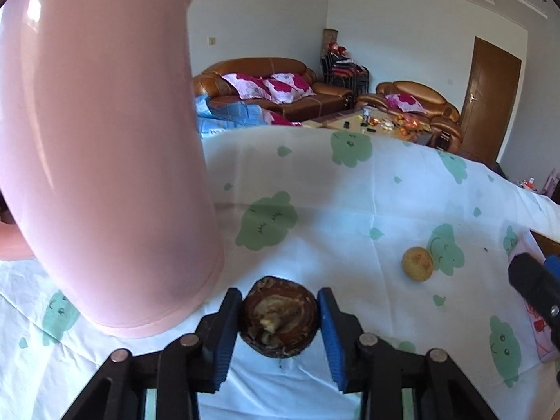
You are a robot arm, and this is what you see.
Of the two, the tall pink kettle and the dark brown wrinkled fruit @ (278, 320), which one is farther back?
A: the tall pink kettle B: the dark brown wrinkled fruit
B
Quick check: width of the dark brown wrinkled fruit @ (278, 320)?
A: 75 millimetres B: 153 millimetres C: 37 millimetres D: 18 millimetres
C
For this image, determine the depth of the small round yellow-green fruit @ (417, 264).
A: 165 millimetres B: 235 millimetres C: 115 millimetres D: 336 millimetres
A
